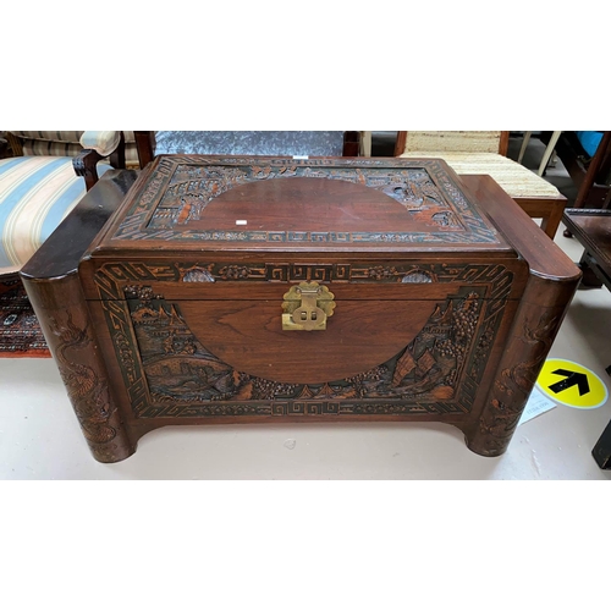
> Estimate the distance between the camera and the chest front panel near (302, 370). Give it in feet. Roughly is fine. Digits only.
4
> Give me a length estimate for the carved wooden chest near (302, 297). Give it in feet. Roughly is fine. Digits only.
3
